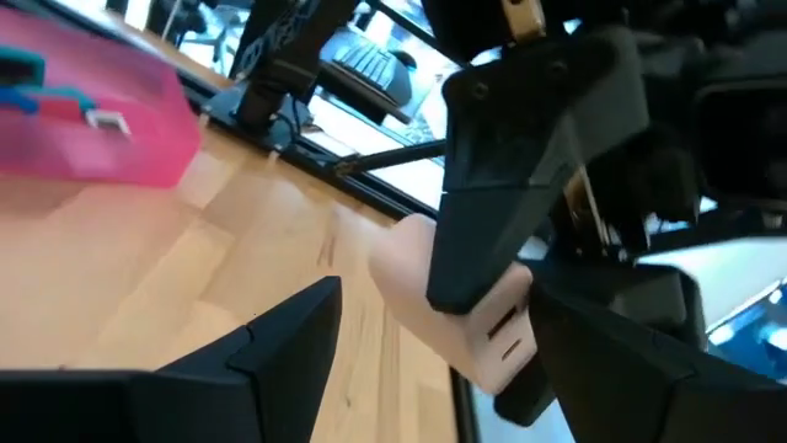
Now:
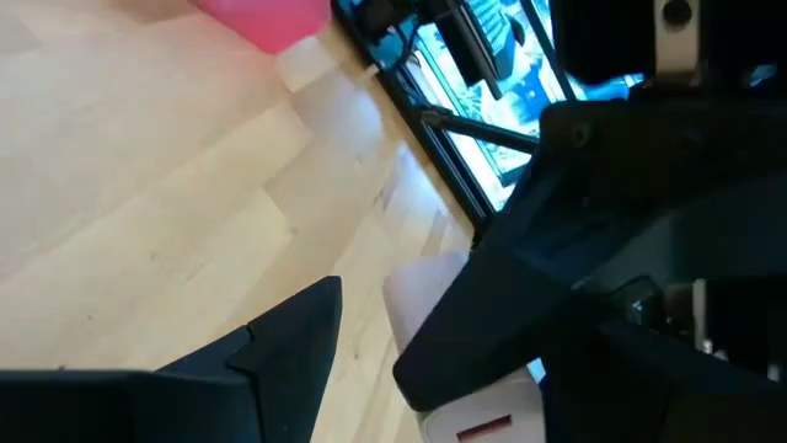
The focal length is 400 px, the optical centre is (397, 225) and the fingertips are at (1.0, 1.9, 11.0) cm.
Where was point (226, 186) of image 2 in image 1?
[164, 312]
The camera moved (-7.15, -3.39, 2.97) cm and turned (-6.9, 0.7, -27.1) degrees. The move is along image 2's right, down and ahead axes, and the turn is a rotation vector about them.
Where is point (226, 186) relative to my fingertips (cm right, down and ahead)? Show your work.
In image 1: (164, 312)
Lens distortion: small
Corrected for the turn = (164, 312) rotated by (6.9, -0.7, 27.1) degrees = (155, 148)
Parallax in x = 155 - 226 = -71 px
Pixels from centre = 155 - 397 = -242 px
Depth = (focal length * move right - pixels from centre * move ahead) / parallax = (400 * (-7.15) - (-242) * 2.97) / (-71) = (-2860 - (-718.74)) / (-71) = -2141.26 / (-71) = 30.2 cm
Right of the camera = (x - centre x) * depth / focal length = (226 - 397) * 30.2 / 400 = -12.9 cm
Down from the camera = (y - centre y) * depth / focal length = (186 - 225) * 30.2 / 400 = -2.9 cm
Offset = (right, down, depth) - fingertips = (-12.9, -2.9, 30.2) - (1.0, 1.9, 11.0) = (-13.9, -4.8, 19.2) cm
Between the fingers? no
